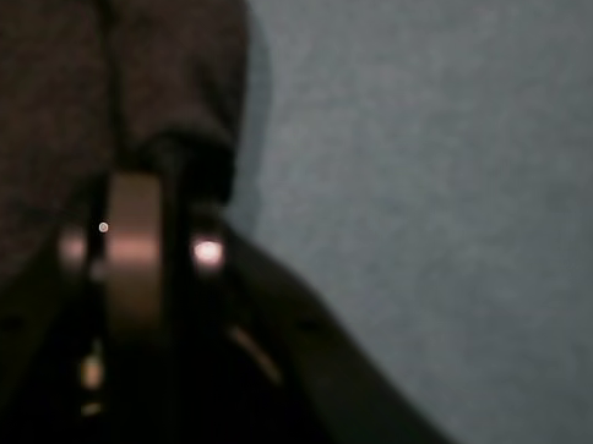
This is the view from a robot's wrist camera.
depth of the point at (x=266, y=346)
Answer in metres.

0.084 m

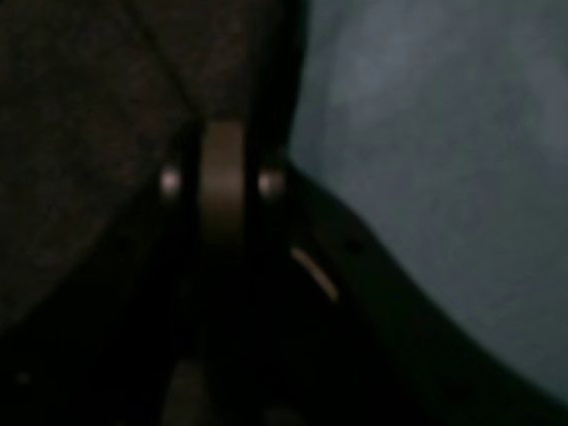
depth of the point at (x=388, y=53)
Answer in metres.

0.139 m

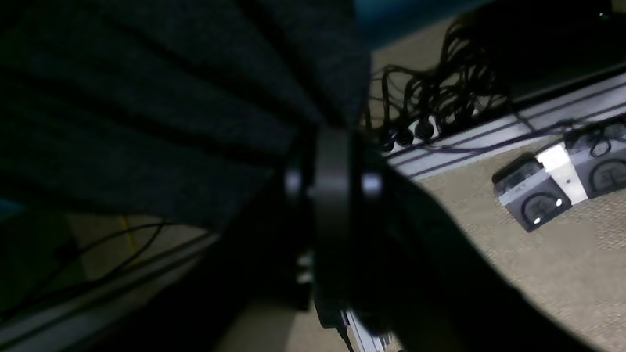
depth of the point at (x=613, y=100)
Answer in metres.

0.678 m

